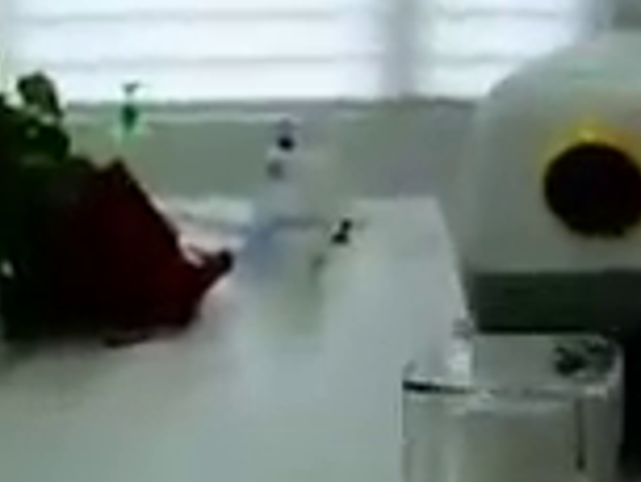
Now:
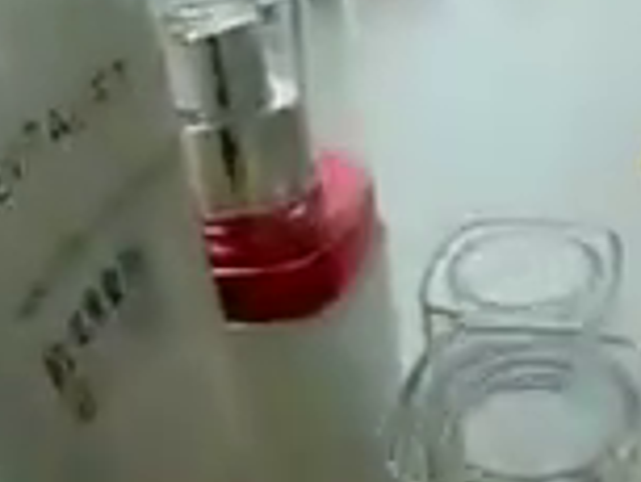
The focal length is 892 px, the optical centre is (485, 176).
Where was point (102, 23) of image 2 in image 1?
out of view
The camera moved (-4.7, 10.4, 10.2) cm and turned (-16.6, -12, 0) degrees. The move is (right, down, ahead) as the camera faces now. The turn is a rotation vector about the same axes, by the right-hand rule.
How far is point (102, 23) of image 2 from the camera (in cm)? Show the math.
Match in image 1: out of view, so can't triangulate
Depth by eye ≈ 8.8 cm
